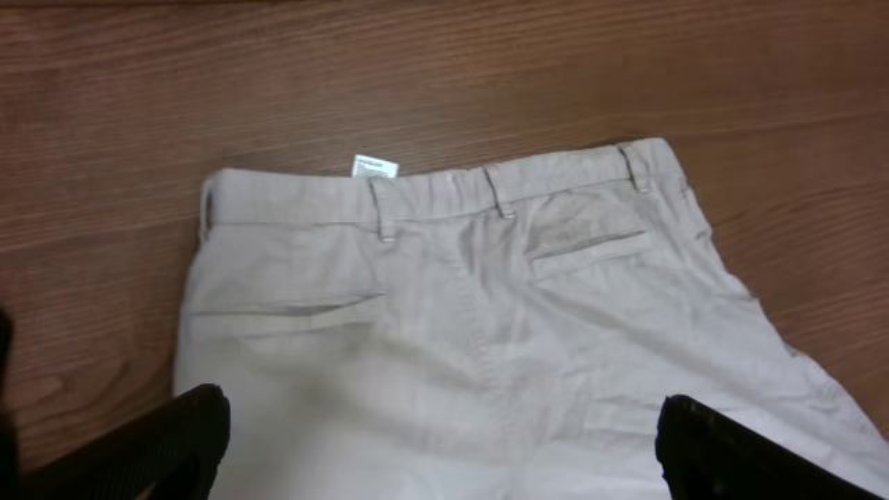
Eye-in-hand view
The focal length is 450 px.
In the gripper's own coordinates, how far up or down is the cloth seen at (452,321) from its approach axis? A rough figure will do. down: 15 cm
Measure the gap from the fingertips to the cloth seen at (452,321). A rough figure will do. 28 cm
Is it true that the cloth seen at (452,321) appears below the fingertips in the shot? no
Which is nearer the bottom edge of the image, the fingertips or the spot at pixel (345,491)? the spot at pixel (345,491)
